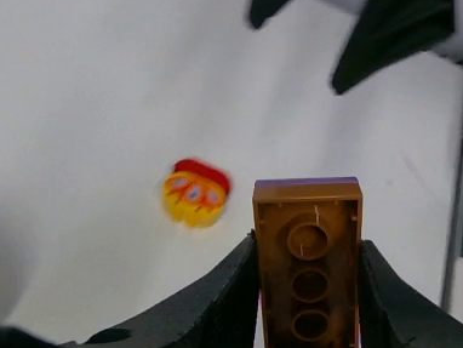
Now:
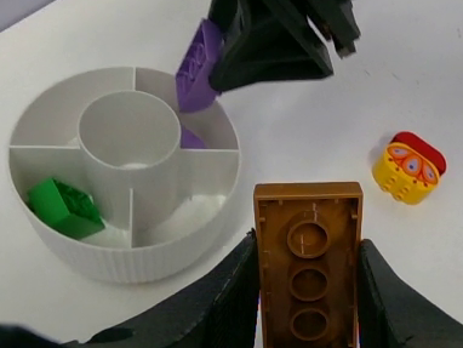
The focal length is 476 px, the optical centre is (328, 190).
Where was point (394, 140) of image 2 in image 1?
[174, 170]
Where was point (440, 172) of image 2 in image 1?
[226, 193]
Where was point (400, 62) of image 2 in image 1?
[185, 77]
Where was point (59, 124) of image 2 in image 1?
out of view
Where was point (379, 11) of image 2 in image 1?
[159, 24]
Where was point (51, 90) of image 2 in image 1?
out of view
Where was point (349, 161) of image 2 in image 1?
[135, 200]
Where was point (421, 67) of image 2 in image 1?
[209, 77]
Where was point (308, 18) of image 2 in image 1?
moved
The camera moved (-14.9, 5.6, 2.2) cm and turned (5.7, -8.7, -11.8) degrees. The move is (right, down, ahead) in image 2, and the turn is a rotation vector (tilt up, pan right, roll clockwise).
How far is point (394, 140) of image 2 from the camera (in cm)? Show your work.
In image 1: (174, 170)
Lens distortion: small
Corrected for the turn = (174, 170) rotated by (-5.7, 8.7, 11.8) degrees = (253, 194)
Parallax in x = 253 - 394 = -141 px
Pixels from centre = 253 - 328 = -75 px
Depth = (focal length * move right - pixels from centre * move ahead) / parallax = (476 * (-14.9) - (-75) * 2.2) / (-141) = (-7092.4 - (-165)) / (-141) = -6927.4 / (-141) = 49.1 cm
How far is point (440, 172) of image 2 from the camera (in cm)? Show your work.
In image 1: (226, 193)
Lens distortion: small
Corrected for the turn = (226, 193) rotated by (-5.7, 8.7, 11.8) degrees = (296, 226)
Parallax in x = 296 - 440 = -144 px
Pixels from centre = 296 - 328 = -32 px
Depth = (focal length * move right - pixels from centre * move ahead) / parallax = (476 * (-14.9) - (-32) * 2.2) / (-144) = (-7092.4 - (-70.4)) / (-144) = -7022 / (-144) = 48.8 cm
